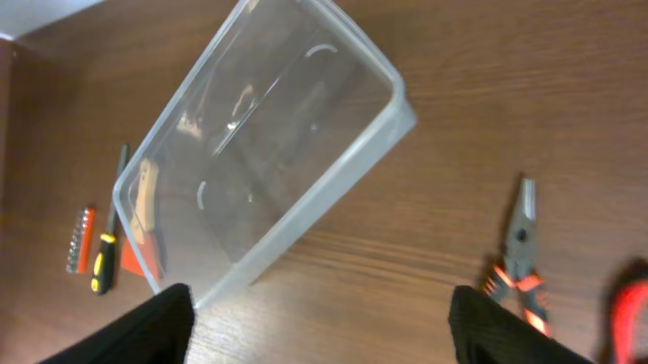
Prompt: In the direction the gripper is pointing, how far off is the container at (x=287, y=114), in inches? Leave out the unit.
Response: 12.4

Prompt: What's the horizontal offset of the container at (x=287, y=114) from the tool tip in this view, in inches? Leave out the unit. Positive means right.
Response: -1.7

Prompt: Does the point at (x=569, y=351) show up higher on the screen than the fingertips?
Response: no

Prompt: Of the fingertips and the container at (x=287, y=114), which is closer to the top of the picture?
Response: the container at (x=287, y=114)

